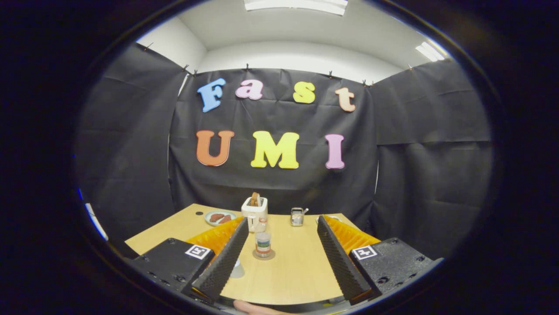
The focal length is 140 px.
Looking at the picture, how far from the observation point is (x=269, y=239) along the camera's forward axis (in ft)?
1.478

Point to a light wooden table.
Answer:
(301, 279)

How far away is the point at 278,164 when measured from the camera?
1.037 m

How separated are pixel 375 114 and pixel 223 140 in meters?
1.371

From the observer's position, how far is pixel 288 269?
1.243 ft

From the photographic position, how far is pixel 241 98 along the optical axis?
1.049 m

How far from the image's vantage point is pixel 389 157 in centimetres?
94.4

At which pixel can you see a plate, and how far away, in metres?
[207, 220], 0.681 metres

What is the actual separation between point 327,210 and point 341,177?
0.323 m

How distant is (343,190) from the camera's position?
105.5 cm

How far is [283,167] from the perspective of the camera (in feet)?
3.390

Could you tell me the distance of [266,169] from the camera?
102.4 centimetres

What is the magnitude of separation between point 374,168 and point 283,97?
1.042 metres

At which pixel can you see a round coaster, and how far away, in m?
[270,256], 0.458 m

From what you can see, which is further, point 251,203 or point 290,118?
point 290,118

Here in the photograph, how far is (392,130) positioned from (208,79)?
174.3 cm

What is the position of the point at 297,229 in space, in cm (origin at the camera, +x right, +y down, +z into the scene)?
(7.5, 41.5, 70.6)

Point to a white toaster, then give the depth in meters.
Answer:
(254, 213), 0.637 meters

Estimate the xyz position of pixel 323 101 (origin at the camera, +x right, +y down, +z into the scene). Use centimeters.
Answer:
(34.3, -60.4, 109.5)

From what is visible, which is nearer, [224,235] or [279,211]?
[224,235]

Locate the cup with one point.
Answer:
[237, 270]

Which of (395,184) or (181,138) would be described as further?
(181,138)
